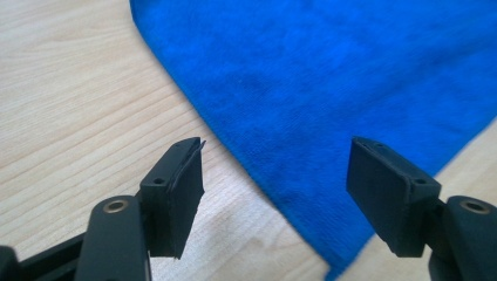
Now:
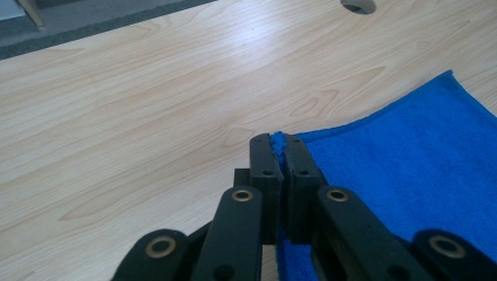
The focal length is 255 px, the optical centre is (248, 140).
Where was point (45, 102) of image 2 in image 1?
out of view
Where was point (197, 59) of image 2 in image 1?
out of view
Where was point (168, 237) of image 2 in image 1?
on the gripper
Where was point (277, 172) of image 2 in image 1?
on the gripper
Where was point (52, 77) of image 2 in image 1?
out of view
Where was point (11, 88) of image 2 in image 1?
out of view
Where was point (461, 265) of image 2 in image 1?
on the gripper
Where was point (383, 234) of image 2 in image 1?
on the gripper
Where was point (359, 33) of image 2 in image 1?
out of view
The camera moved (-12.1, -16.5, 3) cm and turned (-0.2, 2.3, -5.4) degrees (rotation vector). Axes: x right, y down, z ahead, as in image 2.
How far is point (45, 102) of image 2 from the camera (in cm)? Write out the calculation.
Same point in image 1: out of view, so can't triangulate
Depth ≈ 22.2 cm
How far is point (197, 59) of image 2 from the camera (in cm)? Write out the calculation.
Same point in image 1: out of view, so can't triangulate
Depth ≈ 26.3 cm
